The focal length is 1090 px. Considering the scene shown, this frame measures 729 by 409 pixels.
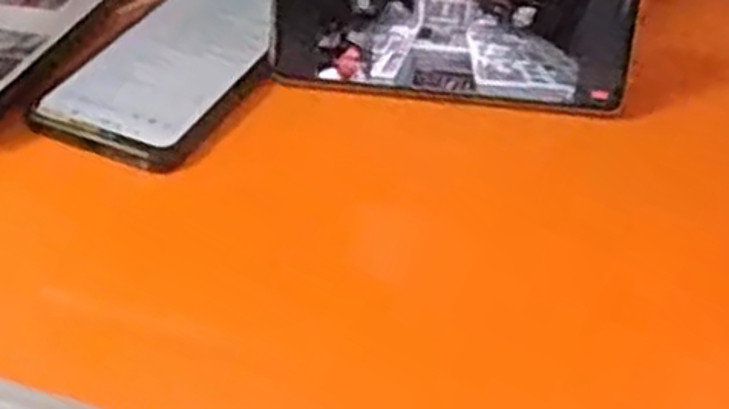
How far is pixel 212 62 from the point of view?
55.3 centimetres

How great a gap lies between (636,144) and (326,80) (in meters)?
0.147

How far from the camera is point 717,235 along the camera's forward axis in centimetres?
48.6

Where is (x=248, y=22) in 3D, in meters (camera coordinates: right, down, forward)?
(-0.063, -0.099, 0.582)

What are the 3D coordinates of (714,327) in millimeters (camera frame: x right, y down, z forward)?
(150, 51, 484)

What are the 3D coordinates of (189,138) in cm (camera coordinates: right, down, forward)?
(-7.8, -2.9, 47.6)

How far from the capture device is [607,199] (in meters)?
0.511

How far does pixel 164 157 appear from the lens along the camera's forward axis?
1.560 feet

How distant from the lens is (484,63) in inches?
20.20

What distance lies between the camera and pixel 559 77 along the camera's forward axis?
1.680 ft

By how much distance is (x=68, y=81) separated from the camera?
50.3cm

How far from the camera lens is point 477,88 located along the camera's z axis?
519mm

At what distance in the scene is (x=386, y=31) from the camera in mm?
509

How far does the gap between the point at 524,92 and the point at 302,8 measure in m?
0.112
